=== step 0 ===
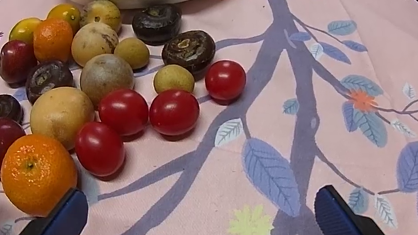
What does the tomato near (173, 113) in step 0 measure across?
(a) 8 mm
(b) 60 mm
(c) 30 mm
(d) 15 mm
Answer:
(c) 30 mm
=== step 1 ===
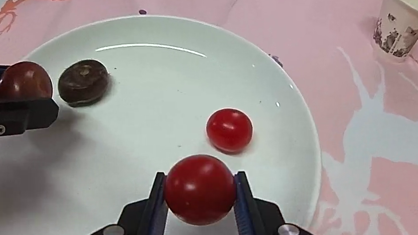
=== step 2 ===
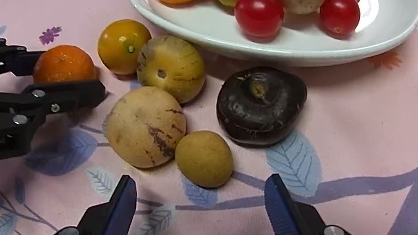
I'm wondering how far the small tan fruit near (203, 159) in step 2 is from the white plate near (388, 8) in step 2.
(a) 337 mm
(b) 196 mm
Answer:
(b) 196 mm
